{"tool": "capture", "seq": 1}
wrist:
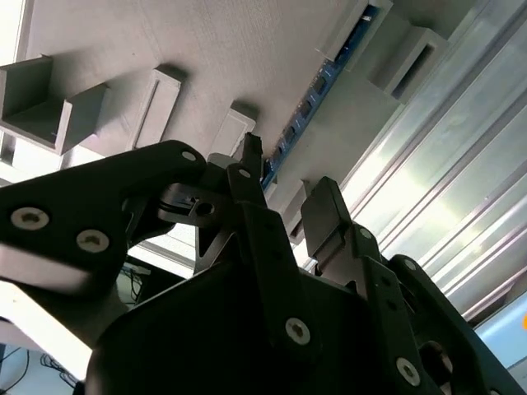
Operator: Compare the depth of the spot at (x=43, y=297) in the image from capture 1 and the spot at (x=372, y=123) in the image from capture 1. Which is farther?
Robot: The spot at (x=372, y=123) in the image from capture 1.
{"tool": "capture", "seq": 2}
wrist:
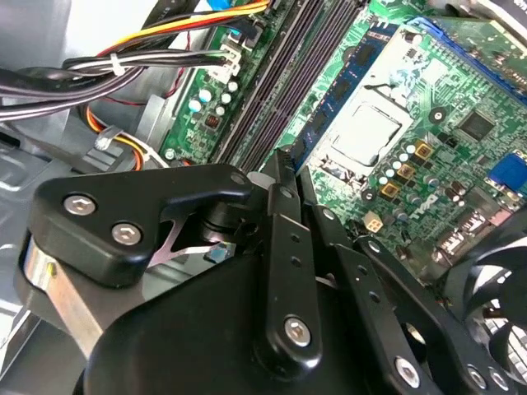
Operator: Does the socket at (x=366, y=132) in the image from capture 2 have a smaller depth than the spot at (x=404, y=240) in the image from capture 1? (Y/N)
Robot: Y.
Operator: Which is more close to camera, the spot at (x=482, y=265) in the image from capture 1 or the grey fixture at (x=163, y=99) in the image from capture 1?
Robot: The grey fixture at (x=163, y=99) in the image from capture 1.
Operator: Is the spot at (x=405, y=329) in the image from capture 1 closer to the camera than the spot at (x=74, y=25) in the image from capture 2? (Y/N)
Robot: Y.
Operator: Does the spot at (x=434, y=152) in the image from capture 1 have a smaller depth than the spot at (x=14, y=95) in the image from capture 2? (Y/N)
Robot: N.
